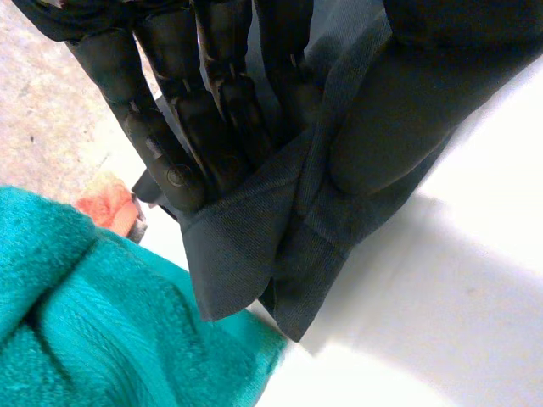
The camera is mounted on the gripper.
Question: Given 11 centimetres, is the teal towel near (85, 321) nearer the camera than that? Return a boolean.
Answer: false

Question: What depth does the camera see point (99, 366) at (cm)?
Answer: 16.1

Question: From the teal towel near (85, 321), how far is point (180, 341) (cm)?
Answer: 5.3

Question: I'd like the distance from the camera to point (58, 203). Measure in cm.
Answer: 20.4

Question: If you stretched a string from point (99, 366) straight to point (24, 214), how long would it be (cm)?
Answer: 10.0

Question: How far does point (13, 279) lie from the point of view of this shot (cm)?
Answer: 17.3

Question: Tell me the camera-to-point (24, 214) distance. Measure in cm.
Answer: 19.2

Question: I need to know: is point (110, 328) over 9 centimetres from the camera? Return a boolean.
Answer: true

